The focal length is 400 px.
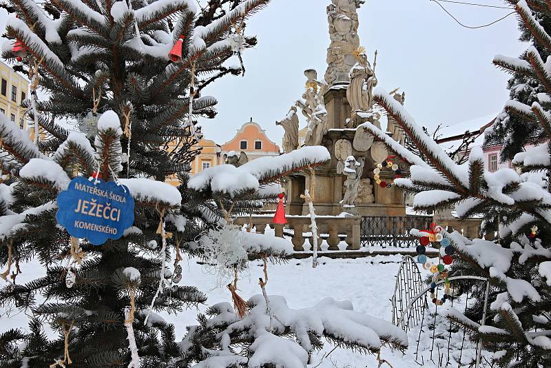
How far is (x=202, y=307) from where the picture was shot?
5.96 metres

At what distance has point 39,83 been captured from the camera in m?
1.82

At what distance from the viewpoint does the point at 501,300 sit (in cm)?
237

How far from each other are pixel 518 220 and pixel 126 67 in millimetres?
2592

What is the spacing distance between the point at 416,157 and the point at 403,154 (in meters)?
0.11

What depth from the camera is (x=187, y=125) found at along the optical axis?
6.46ft

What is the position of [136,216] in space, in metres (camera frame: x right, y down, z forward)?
(-0.62, 0.15, 1.76)

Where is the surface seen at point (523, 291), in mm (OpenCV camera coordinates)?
(1428, 620, 2275)

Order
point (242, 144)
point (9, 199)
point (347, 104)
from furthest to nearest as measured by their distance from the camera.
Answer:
point (242, 144)
point (347, 104)
point (9, 199)

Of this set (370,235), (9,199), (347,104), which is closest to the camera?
(9,199)

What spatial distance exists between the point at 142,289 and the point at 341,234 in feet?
36.9

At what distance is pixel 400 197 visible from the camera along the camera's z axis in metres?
15.0

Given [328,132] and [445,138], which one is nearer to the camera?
[328,132]

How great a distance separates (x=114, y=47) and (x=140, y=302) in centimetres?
127

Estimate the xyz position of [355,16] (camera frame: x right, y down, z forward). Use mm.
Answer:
(3355, -7072, 16688)

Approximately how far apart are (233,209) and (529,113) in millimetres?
2063

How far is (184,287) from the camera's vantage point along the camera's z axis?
2.20 m

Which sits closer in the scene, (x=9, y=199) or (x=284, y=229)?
(x=9, y=199)

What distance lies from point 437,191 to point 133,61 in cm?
178

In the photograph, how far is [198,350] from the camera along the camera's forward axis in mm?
2029

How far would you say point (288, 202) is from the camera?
16047 millimetres

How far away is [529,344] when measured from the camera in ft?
7.23

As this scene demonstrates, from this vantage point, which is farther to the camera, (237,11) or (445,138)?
(445,138)
